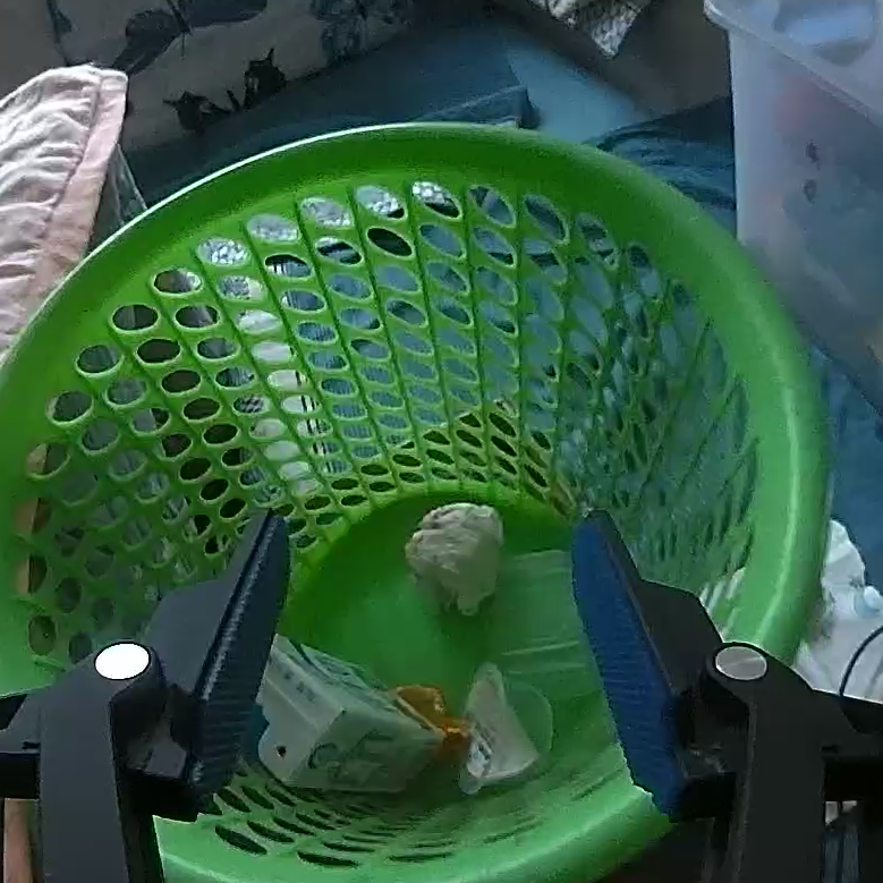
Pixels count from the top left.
* **the crumpled paper ball width (real):** 53mm.
* **depth to the green basket:** 239mm.
* **proximity winner the crumpled paper ball vs the wrapper:** The wrapper.
* **measured depth of the small carton:** 238mm.
